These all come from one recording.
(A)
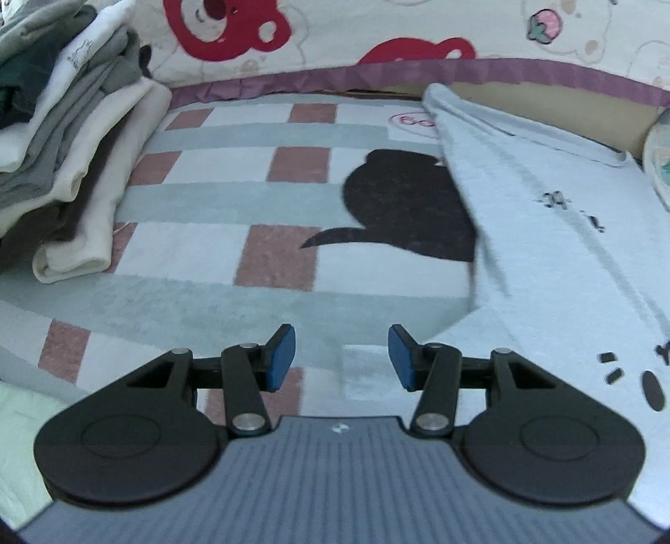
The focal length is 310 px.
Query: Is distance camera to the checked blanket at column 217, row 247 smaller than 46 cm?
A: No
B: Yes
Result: B
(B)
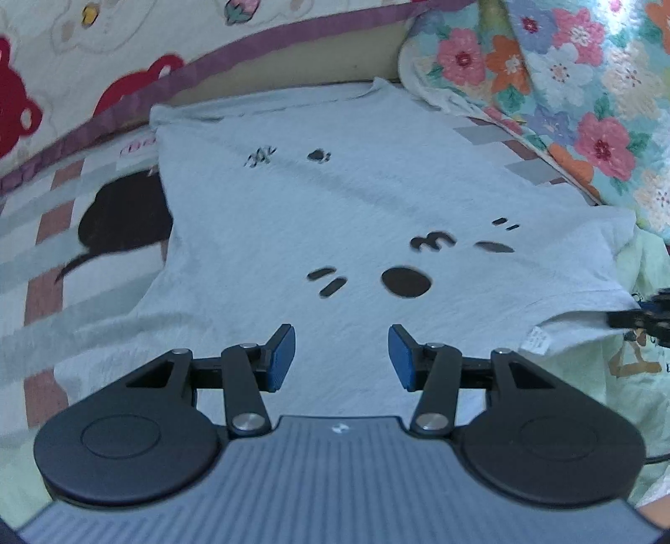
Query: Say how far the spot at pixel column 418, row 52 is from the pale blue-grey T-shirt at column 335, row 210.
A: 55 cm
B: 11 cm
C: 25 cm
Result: A
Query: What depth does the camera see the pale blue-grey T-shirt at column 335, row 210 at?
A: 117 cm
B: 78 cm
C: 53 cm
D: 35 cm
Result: D
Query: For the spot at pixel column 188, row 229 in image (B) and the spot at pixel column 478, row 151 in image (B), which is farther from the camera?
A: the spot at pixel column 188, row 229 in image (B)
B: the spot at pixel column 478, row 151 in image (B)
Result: B
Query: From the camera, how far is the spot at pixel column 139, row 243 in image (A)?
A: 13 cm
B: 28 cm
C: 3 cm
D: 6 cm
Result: B
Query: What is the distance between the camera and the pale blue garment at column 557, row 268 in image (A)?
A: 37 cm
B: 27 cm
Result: B
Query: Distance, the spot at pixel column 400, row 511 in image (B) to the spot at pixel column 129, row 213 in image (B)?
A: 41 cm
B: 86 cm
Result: A
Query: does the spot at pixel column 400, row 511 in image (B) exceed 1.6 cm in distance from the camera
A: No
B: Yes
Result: B
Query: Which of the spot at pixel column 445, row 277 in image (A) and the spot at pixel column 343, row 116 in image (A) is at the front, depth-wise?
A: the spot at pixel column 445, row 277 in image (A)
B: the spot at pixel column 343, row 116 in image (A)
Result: A
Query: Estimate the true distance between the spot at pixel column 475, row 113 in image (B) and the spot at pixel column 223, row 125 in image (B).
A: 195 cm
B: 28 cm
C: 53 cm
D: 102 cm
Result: C
